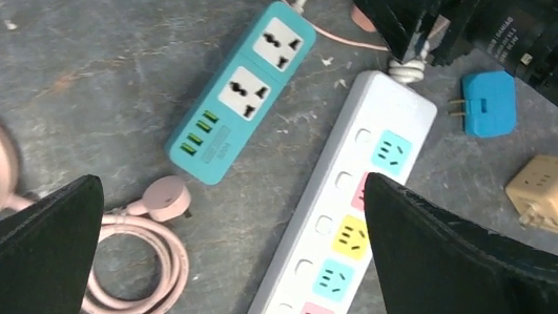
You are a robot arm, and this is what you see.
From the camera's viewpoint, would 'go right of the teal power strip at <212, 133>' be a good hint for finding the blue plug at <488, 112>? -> yes
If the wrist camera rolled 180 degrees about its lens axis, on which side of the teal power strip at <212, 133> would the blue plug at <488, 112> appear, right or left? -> left
